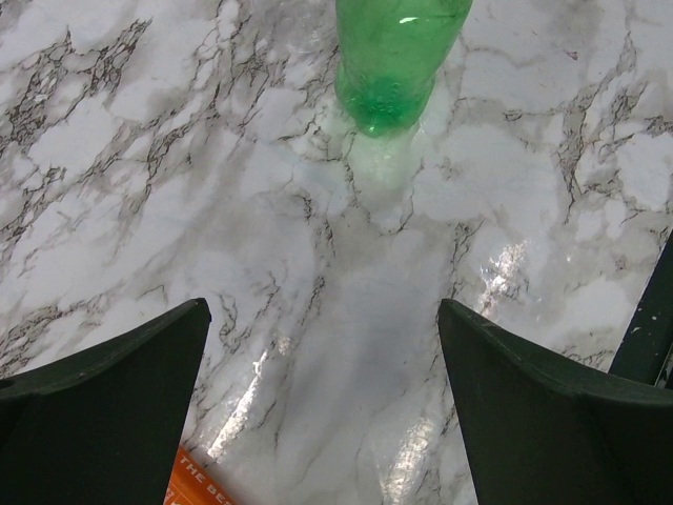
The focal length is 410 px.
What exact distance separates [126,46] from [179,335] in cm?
25.4

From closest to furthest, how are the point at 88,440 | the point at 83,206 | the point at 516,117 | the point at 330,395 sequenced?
the point at 88,440, the point at 330,395, the point at 83,206, the point at 516,117

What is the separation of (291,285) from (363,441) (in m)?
0.097

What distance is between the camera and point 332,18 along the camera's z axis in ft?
0.960

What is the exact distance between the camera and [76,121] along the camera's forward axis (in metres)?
0.270

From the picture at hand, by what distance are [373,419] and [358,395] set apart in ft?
0.052

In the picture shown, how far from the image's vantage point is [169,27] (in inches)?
11.37

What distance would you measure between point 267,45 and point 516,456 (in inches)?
11.42

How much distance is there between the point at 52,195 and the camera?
0.847ft

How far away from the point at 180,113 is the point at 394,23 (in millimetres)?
163

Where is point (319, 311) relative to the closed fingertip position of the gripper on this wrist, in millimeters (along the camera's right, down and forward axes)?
(-6, 13, 95)

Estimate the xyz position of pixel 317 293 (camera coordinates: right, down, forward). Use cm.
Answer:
(-1.3, 2.1, 24.7)

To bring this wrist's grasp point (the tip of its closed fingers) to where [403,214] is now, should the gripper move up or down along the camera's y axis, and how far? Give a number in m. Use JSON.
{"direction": "up", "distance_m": 0.046}

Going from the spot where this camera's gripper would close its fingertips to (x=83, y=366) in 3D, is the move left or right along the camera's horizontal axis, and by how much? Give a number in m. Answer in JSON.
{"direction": "left", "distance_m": 0.048}

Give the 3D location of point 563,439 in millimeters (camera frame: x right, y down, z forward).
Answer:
(37, 30, 68)

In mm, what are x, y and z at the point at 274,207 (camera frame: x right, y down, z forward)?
(-40, -31, 259)

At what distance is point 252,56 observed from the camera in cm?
28.4

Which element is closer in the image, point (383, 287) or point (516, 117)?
point (383, 287)

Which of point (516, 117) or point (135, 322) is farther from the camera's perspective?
point (516, 117)

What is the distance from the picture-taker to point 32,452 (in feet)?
0.217

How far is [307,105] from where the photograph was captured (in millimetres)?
276

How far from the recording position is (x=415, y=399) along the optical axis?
9.19 inches

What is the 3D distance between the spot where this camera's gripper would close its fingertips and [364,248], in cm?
10.9

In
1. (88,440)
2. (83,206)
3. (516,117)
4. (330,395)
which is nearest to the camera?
(88,440)

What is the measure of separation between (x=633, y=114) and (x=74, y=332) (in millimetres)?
386

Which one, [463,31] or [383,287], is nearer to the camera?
[383,287]

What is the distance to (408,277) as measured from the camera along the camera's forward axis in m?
0.250
